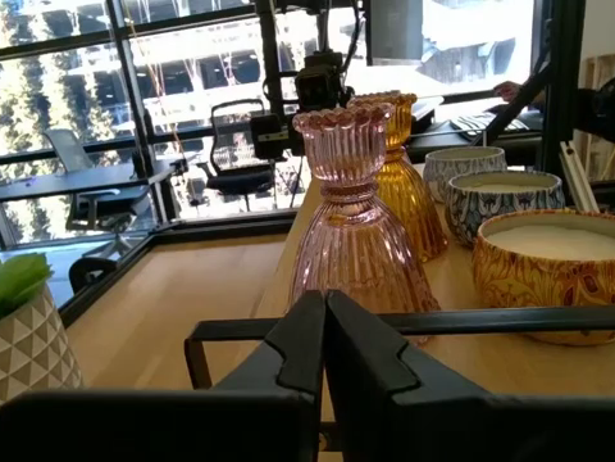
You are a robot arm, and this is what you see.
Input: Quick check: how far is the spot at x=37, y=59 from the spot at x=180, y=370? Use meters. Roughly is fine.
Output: 3.9 metres.
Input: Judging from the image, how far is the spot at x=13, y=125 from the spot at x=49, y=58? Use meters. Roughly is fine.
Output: 0.7 metres.
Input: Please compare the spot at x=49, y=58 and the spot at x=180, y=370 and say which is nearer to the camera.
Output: The spot at x=180, y=370.
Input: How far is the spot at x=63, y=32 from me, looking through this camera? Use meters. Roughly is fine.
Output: 3.2 metres.
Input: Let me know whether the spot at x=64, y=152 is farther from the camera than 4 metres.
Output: Nope.
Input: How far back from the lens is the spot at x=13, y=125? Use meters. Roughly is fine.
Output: 3.4 metres.
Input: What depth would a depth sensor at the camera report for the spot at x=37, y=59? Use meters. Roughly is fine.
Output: 3.3 metres.
